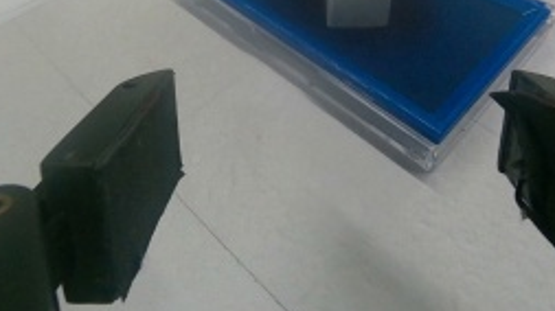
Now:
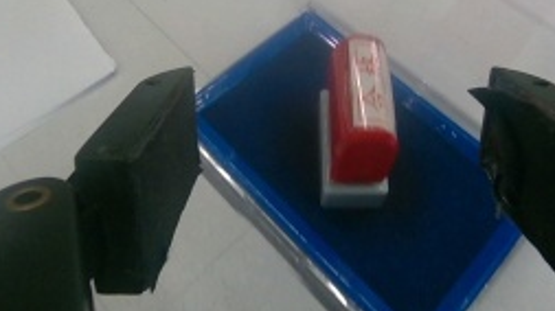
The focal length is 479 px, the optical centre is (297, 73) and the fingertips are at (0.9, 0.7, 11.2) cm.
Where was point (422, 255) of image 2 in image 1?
[431, 57]
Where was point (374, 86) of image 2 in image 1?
out of view
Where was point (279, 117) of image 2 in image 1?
out of view
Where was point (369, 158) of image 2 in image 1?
out of view
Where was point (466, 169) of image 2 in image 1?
out of view
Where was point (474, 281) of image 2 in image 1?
[487, 70]
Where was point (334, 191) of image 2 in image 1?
out of view
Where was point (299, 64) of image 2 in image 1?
out of view
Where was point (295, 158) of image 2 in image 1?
out of view
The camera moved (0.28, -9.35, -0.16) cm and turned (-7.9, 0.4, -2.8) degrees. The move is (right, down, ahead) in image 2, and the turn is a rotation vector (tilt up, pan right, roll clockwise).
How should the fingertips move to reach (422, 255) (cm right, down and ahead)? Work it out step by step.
Same point in image 1: (431, 57)
Lens distortion: small
Corrected for the turn = (431, 57) rotated by (7.9, -0.4, 2.8) degrees = (431, -3)
Disparity in y = -3 - 255 = -258 px
Pixels from centre = -3 - 73 = -76 px
Depth = (focal length * move down - pixels from centre * move ahead) / disparity = (479 * (-9.35) - (-76) * (-0.16)) / (-258) = (-4478.65 - 12.16) / (-258) = -4490.81 / (-258) = 17.4 cm
Right of the camera = (x - centre x) * depth / focal length = (422 - 297) * 17.4 / 479 = 4.5 cm
Down from the camera = (y - centre y) * depth / focal length = (255 - 73) * 17.4 / 479 = 6.6 cm
Offset = (right, down, depth) - fingertips = (4.5, 6.6, 17.4) - (0.9, 0.7, 11.2) = (3.6, 5.9, 6.2) cm
Would the fingertips close on that exact spot? no
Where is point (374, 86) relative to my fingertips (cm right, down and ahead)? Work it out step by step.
Same point in image 1: out of view, so can't triangulate
Depth by eye ~ 15.6 cm
Right of the camera = (x - centre x) * depth / focal length = (374 - 297) * 15.6 / 479 = 2.5 cm
Down from the camera = (y - centre y) * depth / focal length = (86 - 73) * 15.6 / 479 = 0.4 cm
Offset = (right, down, depth) - fingertips = (2.5, 0.4, 15.6) - (0.9, 0.7, 11.2) = (1.6, -0.3, 4.4) cm
Would the fingertips close on that exact spot? no
